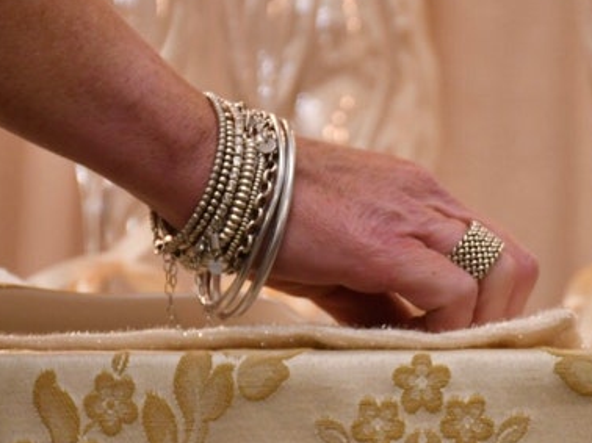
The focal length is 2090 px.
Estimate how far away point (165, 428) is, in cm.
60.6
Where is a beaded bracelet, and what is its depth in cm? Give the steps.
Position in the image: (234, 212)
Opposite edges: (205, 310), (263, 111)
Apparent span = √((263 - 205)² + (310 - 111)²) = 207 px
Actual span ≈ 6.7 cm
Depth = focal length × actual span / apparent span = 2090 × 6.7 / 207 = 67.6 cm
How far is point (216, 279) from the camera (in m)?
0.69
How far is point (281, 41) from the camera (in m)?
0.99
